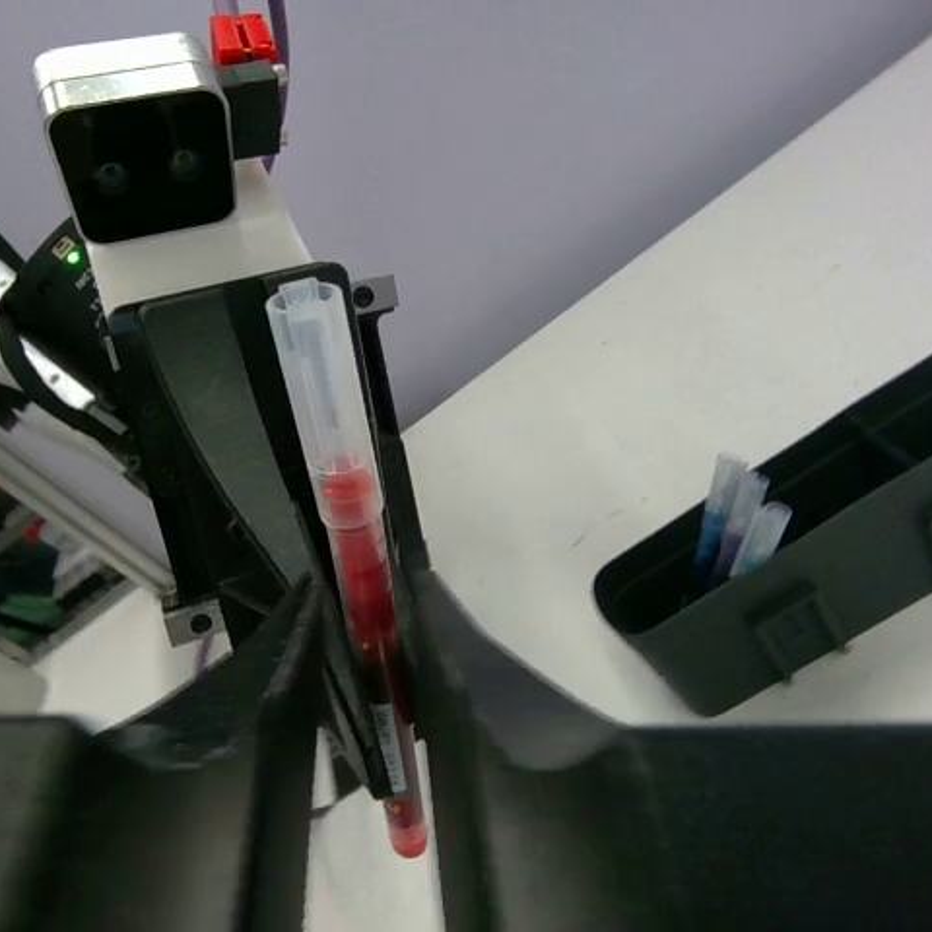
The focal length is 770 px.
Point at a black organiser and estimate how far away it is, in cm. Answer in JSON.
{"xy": [888, 529], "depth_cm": 35.4}
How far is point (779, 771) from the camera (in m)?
0.033
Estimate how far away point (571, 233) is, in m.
0.754
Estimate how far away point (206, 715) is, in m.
0.080
